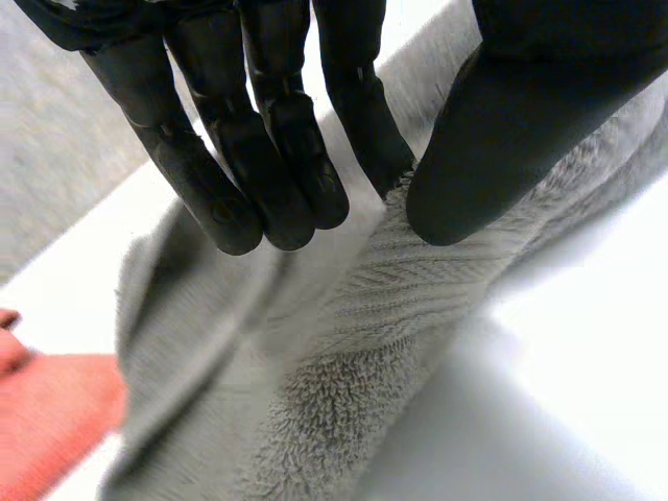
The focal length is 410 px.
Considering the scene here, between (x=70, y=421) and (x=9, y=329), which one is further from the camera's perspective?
(x=9, y=329)

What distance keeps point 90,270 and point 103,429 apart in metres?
0.232

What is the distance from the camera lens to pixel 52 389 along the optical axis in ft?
0.883

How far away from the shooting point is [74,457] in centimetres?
21.5

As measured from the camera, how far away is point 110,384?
23.9 cm

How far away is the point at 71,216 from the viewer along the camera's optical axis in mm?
556

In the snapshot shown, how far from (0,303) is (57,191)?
6.14 inches

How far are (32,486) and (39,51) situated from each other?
1.627 feet

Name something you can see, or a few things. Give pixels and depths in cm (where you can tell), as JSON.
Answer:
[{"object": "orange cloth", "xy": [41, 416], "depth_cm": 25.1}, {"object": "towel", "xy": [343, 355]}]

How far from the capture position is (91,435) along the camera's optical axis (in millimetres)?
218

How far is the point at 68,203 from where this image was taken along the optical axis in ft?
1.807

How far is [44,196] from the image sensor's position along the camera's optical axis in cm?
53.2

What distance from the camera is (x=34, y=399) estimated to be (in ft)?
0.889

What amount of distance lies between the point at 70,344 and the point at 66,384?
0.184 feet

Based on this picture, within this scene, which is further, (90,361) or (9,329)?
(9,329)

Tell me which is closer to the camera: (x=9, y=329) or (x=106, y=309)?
(x=106, y=309)

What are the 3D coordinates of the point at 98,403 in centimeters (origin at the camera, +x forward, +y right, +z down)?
(23.0, -13.4, 8.5)

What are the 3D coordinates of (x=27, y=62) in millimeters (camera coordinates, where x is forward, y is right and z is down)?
(483, -365, -228)
